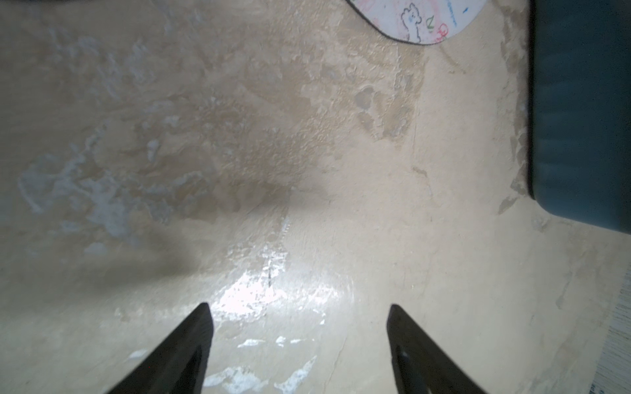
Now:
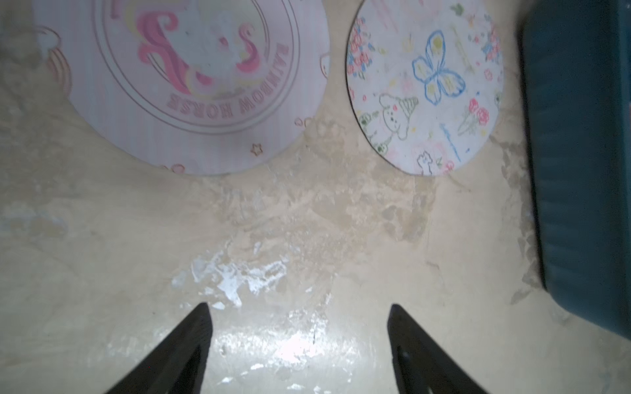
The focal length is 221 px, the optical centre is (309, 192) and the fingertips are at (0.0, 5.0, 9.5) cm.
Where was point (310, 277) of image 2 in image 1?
[254, 195]
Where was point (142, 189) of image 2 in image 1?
out of view
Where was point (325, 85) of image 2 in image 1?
out of view
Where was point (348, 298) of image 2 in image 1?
[314, 221]
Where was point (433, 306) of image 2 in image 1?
[419, 222]
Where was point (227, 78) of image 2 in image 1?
out of view
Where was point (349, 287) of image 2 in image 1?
[314, 205]
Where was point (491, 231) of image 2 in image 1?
[485, 129]
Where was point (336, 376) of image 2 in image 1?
[305, 320]
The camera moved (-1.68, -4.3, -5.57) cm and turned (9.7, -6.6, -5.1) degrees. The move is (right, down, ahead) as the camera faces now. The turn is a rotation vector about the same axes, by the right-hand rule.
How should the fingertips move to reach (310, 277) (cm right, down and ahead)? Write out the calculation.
Match in image 1: (254, 195)
Lens distortion: small, but non-square pixels can throw off triangulation
Depth ≈ 17.2 cm
Right of the camera ≈ 0.1 cm
Down from the camera ≈ 6.2 cm
From the fingertips = (right, down, depth) - fingertips = (0.1, 6.2, 17.2) - (0.0, 5.0, 9.5) = (0.1, 1.2, 7.7) cm
Between the fingers? no
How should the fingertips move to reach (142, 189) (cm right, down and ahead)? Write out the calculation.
Match in image 1: out of view, so can't triangulate
Depth ≈ 13.8 cm
Right of the camera = (x - centre x) * depth / focal length = (142 - 309) * 13.8 / 221 = -10.4 cm
Down from the camera = (y - centre y) * depth / focal length = (189 - 192) * 13.8 / 221 = -0.2 cm
From the fingertips = (right, down, depth) - fingertips = (-10.4, -0.2, 13.8) - (0.0, 5.0, 9.5) = (-10.4, -5.2, 4.3) cm
Between the fingers? no
